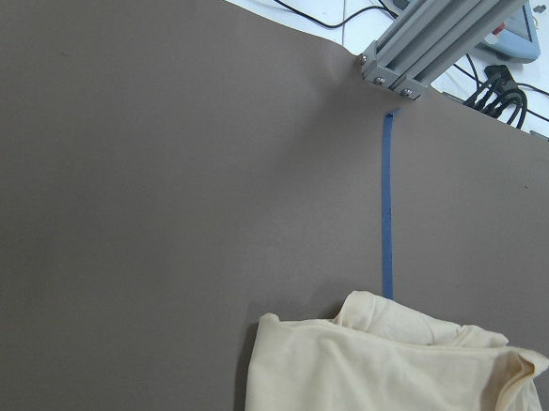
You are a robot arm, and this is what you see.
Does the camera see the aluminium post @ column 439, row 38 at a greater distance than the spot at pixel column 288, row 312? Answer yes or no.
yes
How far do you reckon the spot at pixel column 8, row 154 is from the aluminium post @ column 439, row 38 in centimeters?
34.3 centimeters
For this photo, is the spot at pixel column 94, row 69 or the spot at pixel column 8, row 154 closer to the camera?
the spot at pixel column 8, row 154
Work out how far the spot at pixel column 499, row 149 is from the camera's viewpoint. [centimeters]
47.4 centimeters
